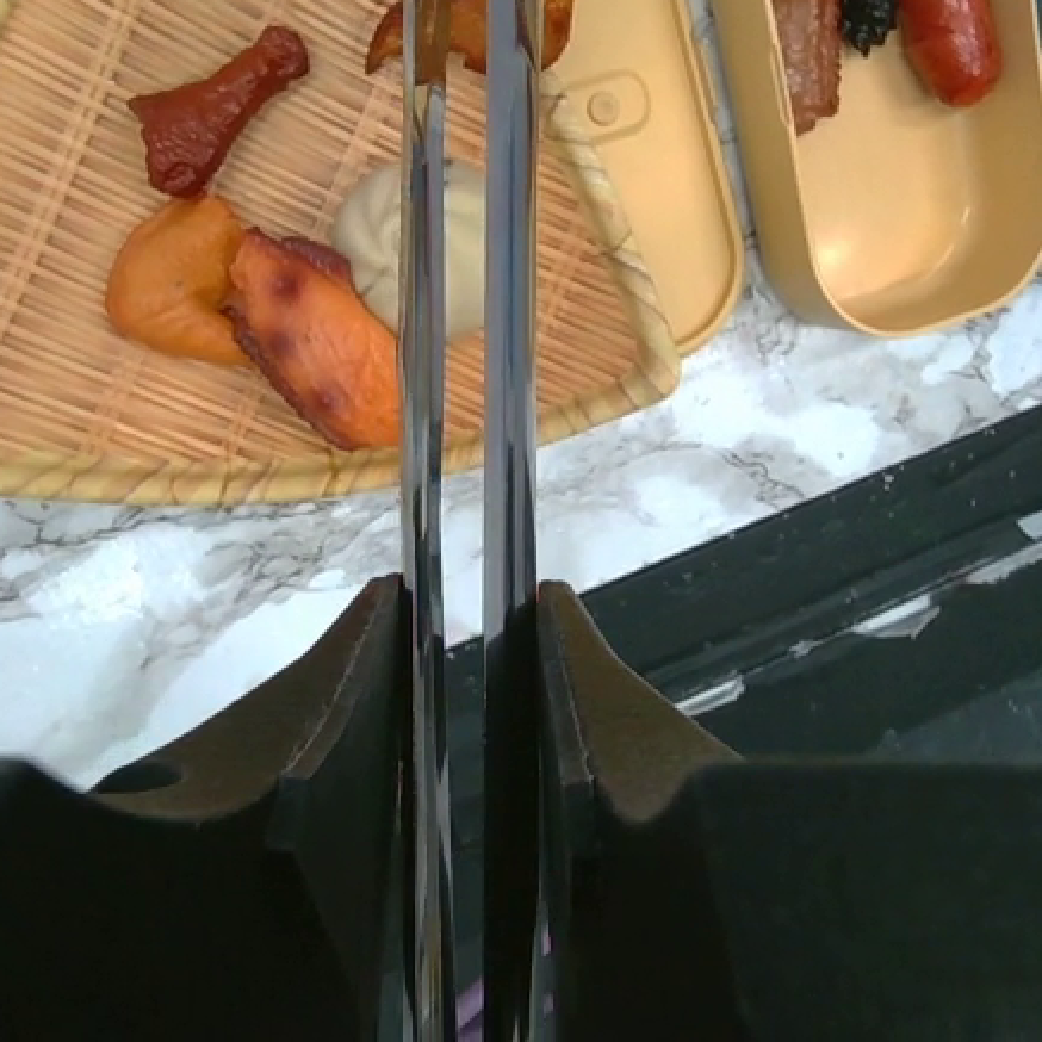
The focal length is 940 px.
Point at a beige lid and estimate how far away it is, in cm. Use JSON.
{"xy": [664, 184], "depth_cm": 33.6}
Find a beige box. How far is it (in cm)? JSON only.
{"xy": [890, 211], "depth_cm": 36.4}
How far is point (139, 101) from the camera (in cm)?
27.7
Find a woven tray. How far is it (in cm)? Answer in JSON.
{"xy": [34, 184], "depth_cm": 28.1}
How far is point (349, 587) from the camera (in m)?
0.349
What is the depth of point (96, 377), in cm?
29.4
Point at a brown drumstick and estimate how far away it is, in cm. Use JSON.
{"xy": [218, 110], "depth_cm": 27.9}
